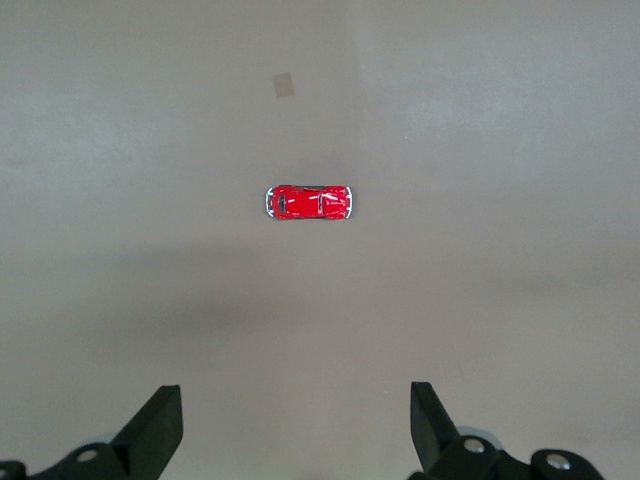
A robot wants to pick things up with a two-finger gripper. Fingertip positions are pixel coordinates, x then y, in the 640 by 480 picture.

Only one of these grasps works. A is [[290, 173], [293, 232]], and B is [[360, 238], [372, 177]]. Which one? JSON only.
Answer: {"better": "A", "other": "misses"}

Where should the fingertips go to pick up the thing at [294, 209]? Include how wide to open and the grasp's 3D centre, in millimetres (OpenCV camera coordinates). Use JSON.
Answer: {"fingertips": [[311, 180], [312, 226]], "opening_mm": 63, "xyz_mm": [-15, -56, 535]}

